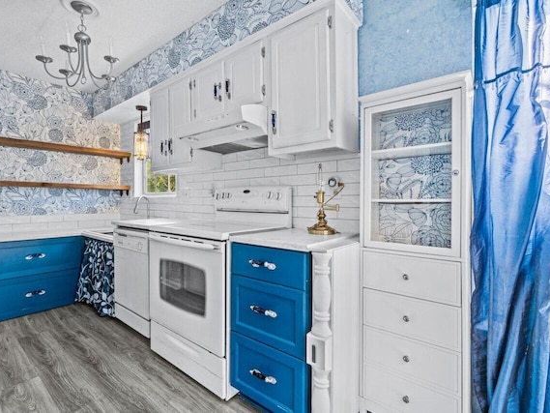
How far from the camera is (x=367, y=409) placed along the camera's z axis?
1.66m

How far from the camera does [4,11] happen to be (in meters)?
2.38

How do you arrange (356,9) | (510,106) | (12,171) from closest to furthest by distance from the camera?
(510,106), (356,9), (12,171)

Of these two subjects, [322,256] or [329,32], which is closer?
[322,256]

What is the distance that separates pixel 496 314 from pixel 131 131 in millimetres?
4337

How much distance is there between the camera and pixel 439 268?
4.67 feet

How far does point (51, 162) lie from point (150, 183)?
3.86 ft

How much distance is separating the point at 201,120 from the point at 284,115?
848 mm

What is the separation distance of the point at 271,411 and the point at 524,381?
1.18 m

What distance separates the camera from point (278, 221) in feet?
7.43

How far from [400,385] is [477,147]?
1.19 metres

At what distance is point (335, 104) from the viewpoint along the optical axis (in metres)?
1.71

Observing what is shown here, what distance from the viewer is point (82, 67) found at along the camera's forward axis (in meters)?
2.27

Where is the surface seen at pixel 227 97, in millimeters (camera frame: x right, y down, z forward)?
(-350, -803, 2253)

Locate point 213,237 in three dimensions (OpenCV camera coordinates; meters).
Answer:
(-0.37, 0.19, 1.84)

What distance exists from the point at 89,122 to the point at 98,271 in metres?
2.15

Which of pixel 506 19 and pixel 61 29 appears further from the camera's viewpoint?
pixel 61 29

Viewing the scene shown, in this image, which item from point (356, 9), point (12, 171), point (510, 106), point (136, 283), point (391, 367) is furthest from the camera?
point (12, 171)

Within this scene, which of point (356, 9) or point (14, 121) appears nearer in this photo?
point (356, 9)

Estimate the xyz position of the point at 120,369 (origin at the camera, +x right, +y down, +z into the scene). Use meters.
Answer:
(-1.07, 1.13, 2.10)

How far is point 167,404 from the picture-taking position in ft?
5.81

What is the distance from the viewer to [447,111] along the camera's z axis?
1475 millimetres

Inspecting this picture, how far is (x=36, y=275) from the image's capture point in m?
3.15
